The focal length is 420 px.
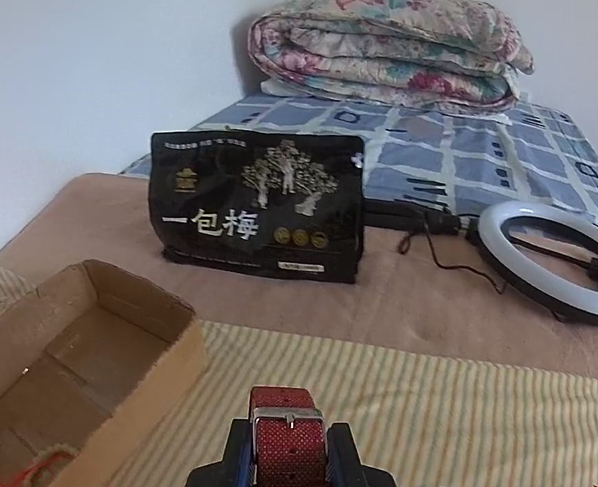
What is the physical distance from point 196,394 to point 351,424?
13.0cm

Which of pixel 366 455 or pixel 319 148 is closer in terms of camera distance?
pixel 366 455

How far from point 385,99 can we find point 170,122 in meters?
0.555

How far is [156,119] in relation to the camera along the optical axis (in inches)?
34.36

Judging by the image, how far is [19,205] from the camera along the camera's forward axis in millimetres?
574

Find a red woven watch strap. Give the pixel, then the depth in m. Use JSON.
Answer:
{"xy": [288, 480], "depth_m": 0.096}

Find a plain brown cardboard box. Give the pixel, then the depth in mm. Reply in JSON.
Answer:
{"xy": [144, 387], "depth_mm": 264}

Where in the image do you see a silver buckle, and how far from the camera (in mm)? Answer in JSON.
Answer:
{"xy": [288, 416], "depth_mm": 109}

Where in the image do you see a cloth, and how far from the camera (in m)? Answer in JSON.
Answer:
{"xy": [452, 394], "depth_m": 0.316}

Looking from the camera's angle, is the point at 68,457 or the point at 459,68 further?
the point at 459,68

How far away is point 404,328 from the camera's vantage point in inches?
15.30

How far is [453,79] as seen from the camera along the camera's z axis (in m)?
0.998

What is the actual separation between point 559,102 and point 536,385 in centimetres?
139.6

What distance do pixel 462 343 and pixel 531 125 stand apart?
975 millimetres

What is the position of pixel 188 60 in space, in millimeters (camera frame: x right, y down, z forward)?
(-256, -451, 930)

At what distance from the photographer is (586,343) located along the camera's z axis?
360mm

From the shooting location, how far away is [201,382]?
0.336 m

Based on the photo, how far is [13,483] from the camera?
0.776 feet

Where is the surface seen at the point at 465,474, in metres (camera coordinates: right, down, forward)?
(0.124, 0.161, 0.254)

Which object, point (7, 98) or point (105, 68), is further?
point (105, 68)

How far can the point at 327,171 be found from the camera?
412mm
